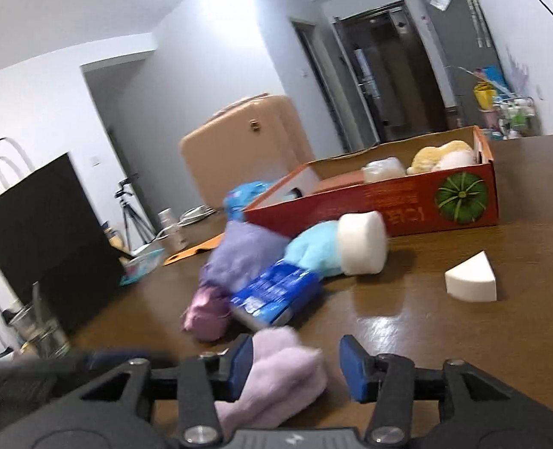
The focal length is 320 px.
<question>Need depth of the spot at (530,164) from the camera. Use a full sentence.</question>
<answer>From the lens, the spot at (530,164) is about 0.38 m away.</answer>
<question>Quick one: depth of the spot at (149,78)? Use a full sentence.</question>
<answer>The z-distance from the camera to the spot at (149,78) is 3.48 m.</answer>
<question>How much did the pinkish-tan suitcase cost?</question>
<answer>Can't tell from the photo</answer>
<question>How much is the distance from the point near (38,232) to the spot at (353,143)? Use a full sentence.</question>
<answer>In the real scene, the point near (38,232) and the spot at (353,143) are separated by 3.96 m, point to point.</answer>
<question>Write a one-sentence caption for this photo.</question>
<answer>A robot gripper faces a cluttered brown table with soft toys, a blue packet and an open box.</answer>
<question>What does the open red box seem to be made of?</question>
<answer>Cardboard</answer>
